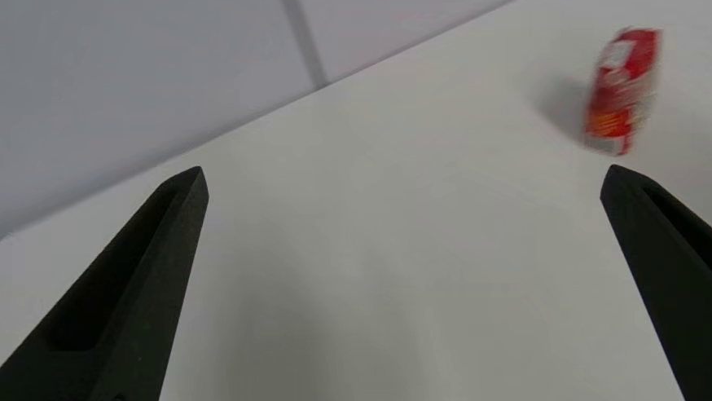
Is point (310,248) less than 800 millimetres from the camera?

Yes.

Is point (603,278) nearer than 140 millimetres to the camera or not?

No.

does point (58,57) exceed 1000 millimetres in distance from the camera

No.

